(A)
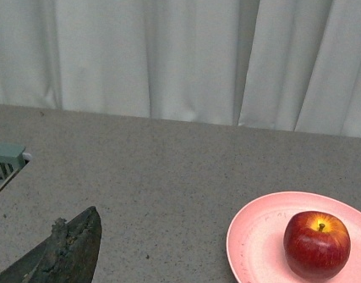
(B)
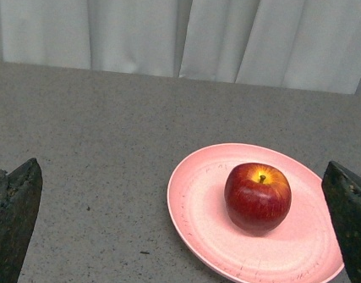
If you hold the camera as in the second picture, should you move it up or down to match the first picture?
Up
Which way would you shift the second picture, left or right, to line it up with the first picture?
Right
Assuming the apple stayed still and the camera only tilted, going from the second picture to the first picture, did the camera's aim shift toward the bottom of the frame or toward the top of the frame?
Toward the top of the frame
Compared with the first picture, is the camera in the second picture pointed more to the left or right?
Right
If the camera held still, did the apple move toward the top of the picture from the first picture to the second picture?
Yes
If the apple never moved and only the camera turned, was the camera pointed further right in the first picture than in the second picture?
No
